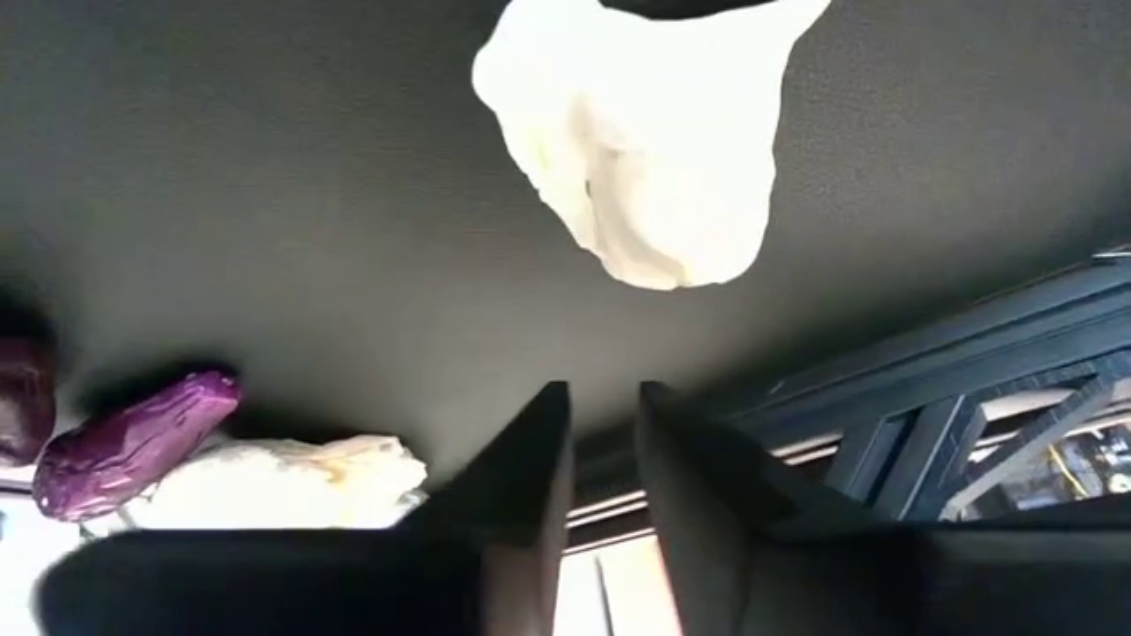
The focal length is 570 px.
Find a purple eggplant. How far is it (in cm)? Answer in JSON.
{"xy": [133, 444], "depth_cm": 12.4}
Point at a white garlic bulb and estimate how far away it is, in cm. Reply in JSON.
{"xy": [645, 142], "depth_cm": 6.3}
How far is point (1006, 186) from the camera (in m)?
0.099
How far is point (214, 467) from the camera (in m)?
0.139
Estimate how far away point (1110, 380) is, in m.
0.125
